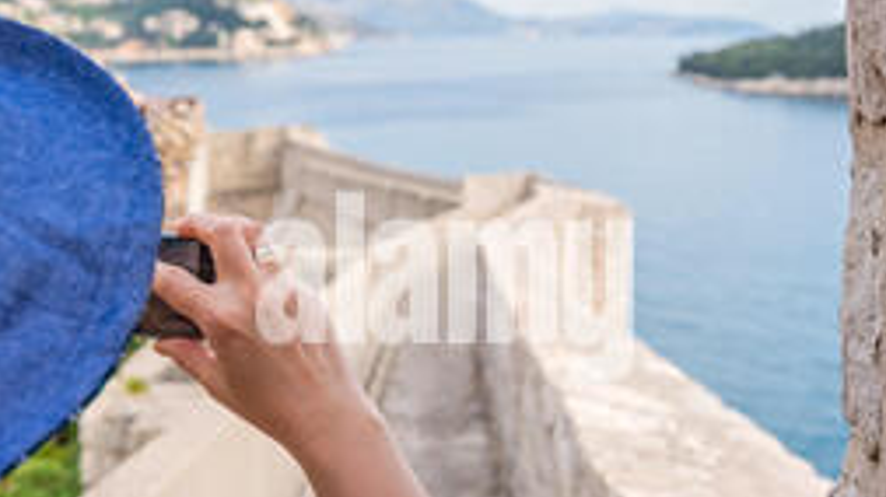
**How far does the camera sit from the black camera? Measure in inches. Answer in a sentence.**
The depth of the black camera is 31.7 inches.

